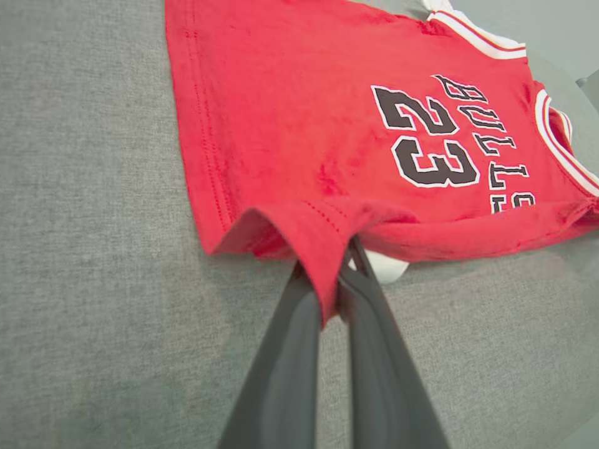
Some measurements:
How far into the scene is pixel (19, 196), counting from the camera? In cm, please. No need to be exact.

13

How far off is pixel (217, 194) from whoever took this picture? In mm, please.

161

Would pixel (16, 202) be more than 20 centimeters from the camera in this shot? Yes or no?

No

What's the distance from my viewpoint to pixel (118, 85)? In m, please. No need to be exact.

0.17

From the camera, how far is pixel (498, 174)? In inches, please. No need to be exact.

10

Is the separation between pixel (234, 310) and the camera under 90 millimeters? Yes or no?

No

